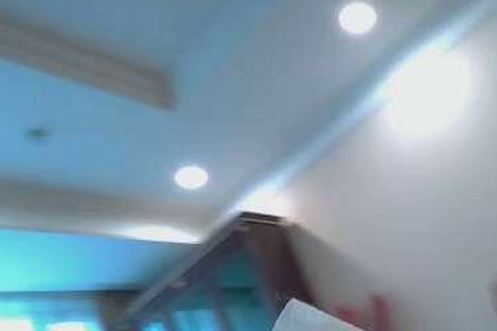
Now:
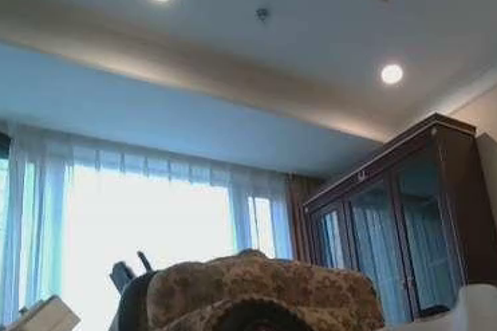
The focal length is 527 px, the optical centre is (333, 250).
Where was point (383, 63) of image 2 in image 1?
[180, 166]
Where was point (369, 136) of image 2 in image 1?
[178, 240]
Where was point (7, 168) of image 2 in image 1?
out of view
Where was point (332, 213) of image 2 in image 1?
[154, 326]
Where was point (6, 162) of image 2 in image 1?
out of view
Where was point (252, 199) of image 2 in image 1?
[58, 326]
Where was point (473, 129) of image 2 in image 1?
[283, 220]
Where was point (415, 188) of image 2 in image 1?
[236, 286]
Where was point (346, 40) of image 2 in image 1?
[138, 151]
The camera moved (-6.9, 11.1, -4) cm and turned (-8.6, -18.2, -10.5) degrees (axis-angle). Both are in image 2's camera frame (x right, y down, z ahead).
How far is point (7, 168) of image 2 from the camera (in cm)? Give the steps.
Same point in image 1: out of view, so can't triangulate
Depth by eye ~ 332.9 cm
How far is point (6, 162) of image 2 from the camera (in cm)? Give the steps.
Same point in image 1: out of view, so can't triangulate
Depth by eye ~ 335.7 cm
